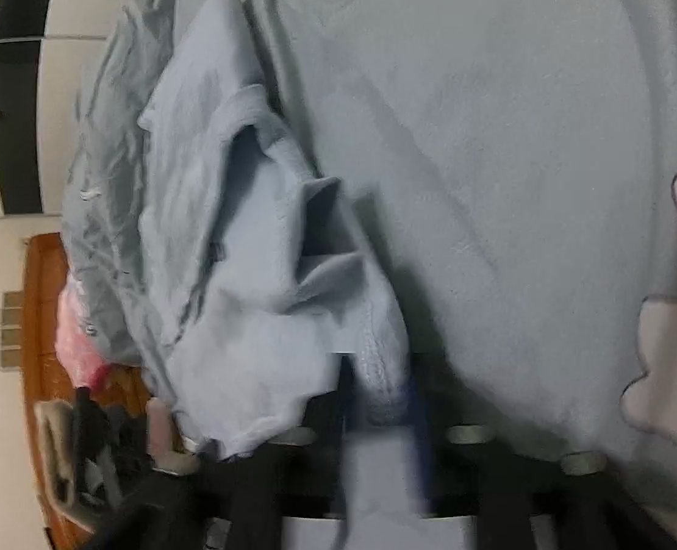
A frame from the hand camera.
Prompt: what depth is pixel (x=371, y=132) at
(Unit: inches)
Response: About 4.7 in

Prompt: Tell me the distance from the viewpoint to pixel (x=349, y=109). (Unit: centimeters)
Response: About 12.6 cm

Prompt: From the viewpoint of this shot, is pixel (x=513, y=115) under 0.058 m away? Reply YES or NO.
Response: NO

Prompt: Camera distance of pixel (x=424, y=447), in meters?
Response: About 0.079 m

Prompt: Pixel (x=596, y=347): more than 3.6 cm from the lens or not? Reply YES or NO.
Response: YES

